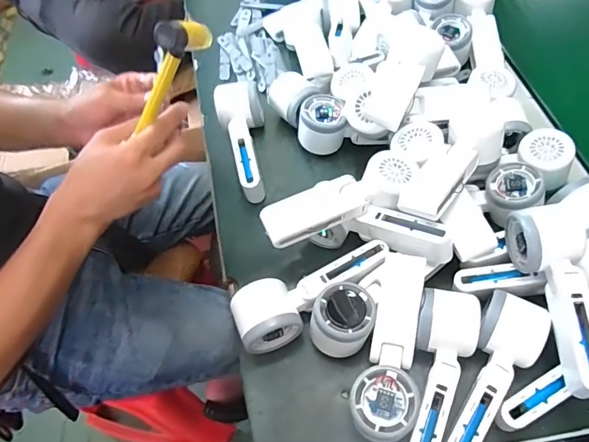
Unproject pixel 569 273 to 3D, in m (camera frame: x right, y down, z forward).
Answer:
(0.236, 0.045, 0.361)

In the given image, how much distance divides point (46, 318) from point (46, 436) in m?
0.927

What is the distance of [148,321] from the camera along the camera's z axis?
0.664m

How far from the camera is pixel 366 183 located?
455mm

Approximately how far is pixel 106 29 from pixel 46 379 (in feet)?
2.235

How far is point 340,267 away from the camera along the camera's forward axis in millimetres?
449

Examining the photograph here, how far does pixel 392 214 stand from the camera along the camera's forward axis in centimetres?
44.9

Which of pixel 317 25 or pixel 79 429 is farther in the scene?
pixel 79 429

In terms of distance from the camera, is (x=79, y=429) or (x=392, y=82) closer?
(x=392, y=82)

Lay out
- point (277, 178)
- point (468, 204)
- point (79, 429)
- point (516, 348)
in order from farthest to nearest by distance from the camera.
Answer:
point (79, 429) → point (277, 178) → point (468, 204) → point (516, 348)

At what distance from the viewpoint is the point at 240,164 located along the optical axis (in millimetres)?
541

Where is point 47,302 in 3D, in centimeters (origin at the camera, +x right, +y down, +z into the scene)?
(-24.9, 8.4, 48.5)

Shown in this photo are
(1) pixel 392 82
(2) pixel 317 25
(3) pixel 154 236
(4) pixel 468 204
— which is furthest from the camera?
(3) pixel 154 236

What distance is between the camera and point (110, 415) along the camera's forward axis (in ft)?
3.877

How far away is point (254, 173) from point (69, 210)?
0.632 ft

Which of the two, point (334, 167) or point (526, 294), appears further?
point (334, 167)

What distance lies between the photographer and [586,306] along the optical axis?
13.66 inches

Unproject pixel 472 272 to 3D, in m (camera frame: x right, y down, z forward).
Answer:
(0.179, 0.052, 0.431)

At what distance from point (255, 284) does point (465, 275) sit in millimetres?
209

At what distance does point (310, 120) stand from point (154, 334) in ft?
1.226

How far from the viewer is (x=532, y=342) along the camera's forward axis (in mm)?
379

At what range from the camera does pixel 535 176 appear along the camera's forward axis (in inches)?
17.69

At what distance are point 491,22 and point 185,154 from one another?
595 millimetres
